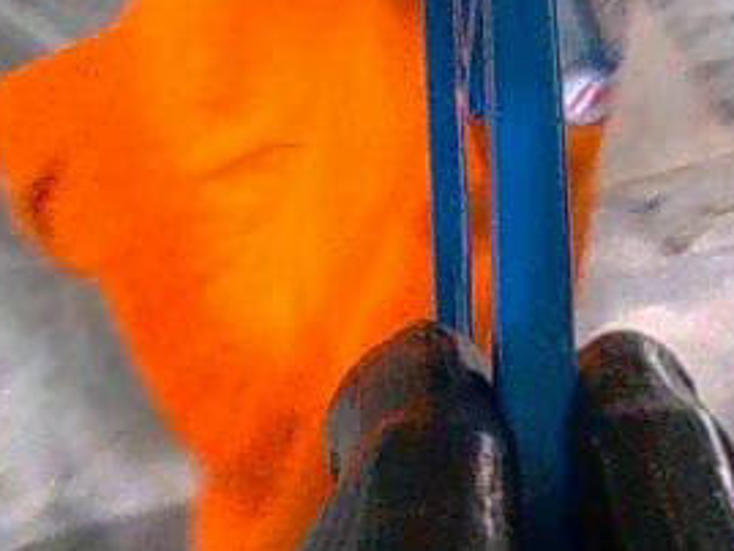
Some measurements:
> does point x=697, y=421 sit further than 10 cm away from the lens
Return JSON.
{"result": false}
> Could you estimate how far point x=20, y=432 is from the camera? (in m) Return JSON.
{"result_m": 0.843}
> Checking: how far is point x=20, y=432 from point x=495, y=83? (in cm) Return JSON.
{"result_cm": 81.3}
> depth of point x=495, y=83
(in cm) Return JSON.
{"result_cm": 8.8}
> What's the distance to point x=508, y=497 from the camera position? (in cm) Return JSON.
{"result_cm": 6.8}
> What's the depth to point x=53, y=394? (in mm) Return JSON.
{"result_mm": 859}
